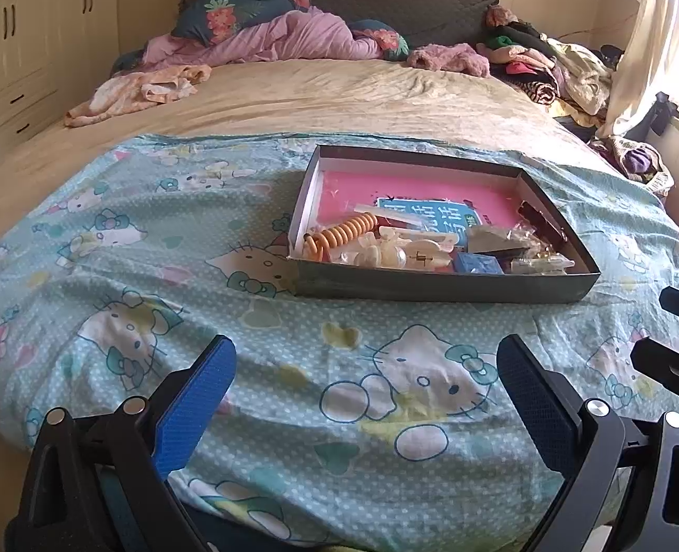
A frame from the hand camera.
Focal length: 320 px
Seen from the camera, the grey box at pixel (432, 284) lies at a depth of 0.25 m.
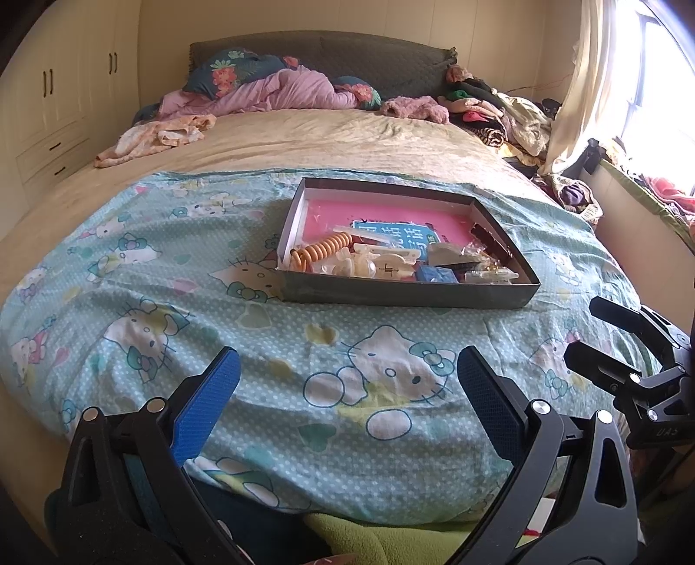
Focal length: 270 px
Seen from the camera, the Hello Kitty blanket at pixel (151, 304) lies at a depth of 0.21 m.
